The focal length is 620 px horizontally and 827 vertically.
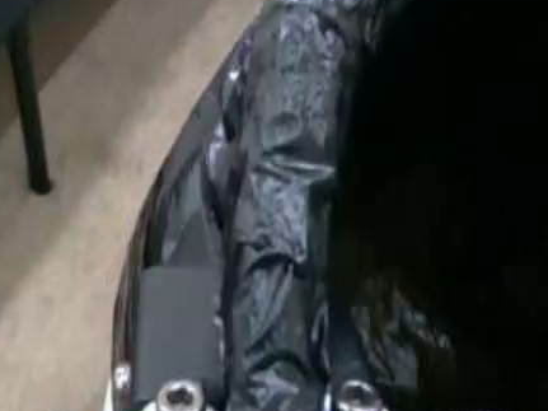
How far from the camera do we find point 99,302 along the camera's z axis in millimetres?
643

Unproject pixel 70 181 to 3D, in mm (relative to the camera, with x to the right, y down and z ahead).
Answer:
(-255, -23, 755)

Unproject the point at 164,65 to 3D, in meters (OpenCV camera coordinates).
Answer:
(-0.166, -0.158, 0.933)

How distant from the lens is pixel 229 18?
40.72 inches

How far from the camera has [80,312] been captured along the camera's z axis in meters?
0.630

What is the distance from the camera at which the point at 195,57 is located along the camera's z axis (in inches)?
37.59

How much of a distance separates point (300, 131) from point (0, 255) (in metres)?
0.640

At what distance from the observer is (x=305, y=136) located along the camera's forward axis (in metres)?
0.110

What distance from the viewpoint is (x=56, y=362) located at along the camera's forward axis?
0.588 metres

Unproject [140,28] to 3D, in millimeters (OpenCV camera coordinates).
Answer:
(-216, -213, 994)

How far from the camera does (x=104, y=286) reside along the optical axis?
65.7 centimetres

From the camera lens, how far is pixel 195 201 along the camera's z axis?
0.123 meters

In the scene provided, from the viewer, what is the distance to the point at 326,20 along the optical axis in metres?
0.119
